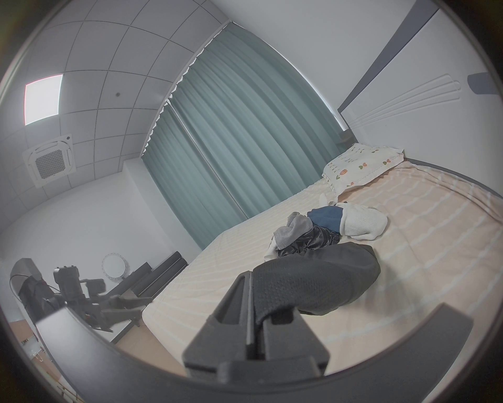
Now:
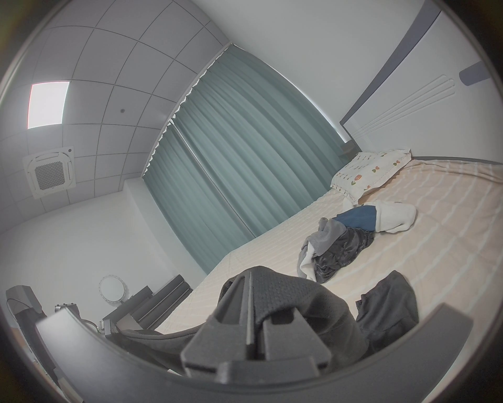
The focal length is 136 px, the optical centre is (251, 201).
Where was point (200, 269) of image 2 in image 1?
[197, 246]
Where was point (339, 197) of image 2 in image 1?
[326, 188]
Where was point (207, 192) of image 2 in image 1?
[203, 173]
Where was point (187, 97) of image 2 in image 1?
[184, 76]
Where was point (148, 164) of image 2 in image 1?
[147, 145]
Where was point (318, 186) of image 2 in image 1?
[312, 173]
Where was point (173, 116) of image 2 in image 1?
[170, 96]
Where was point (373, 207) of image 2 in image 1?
[341, 210]
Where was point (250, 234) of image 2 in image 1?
[243, 215]
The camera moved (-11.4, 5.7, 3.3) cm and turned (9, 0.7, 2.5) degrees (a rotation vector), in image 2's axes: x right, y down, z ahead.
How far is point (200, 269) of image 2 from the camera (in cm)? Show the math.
Same point in image 1: (197, 246)
Lens distortion: too large to triangulate
Depth ≈ 268.4 cm
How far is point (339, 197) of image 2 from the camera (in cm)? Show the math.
Same point in image 1: (326, 188)
Lens distortion: too large to triangulate
Depth ≈ 88.2 cm
